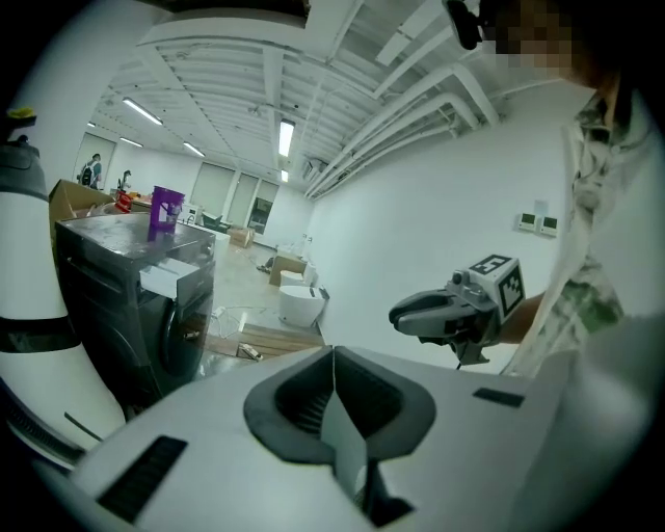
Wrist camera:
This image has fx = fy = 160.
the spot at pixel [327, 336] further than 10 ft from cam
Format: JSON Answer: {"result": false}
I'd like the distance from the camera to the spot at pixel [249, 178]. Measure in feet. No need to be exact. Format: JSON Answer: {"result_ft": 15}
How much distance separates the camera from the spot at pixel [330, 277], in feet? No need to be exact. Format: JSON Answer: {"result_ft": 8}
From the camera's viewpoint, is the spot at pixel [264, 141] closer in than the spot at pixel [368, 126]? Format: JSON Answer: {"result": false}
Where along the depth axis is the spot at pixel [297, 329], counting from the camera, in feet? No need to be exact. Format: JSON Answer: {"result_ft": 7}
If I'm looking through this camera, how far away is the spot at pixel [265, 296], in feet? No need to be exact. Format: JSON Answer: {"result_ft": 9}
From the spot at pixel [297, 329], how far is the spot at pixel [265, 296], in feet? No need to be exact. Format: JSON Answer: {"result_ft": 3}
